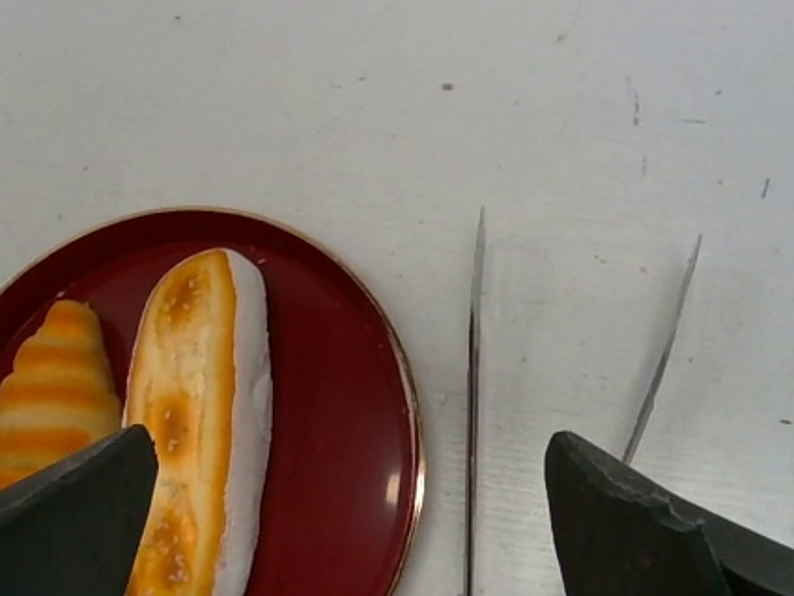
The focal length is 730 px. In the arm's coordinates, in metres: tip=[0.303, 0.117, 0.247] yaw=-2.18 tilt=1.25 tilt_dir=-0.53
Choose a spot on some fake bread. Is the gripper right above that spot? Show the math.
Fake bread: at (200, 395)
Where the gripper would land: (469, 562)
Offset right in the picture: about -0.127 m
Offset up in the picture: about 0.079 m
Picture right, in the arm's axes = (cos(yaw), sin(yaw)) = (cos(-2.18), sin(-2.18)) = (-0.572, -0.820)
Picture up, in the arm's axes = (-sin(yaw), cos(yaw)) = (0.820, -0.572)
Move = offset right * picture right + offset up * picture up = -0.127 * (-0.572, -0.820) + 0.079 * (0.820, -0.572) = (0.137, 0.059) m
Target = tip + move = (0.303, 0.117) + (0.137, 0.059) = (0.440, 0.176) m
Distance to move = sqrt(0.137^2 + 0.059^2) = 0.149 m
Lined up (within 0.02 m)? 0.149 >= 0.02, so no
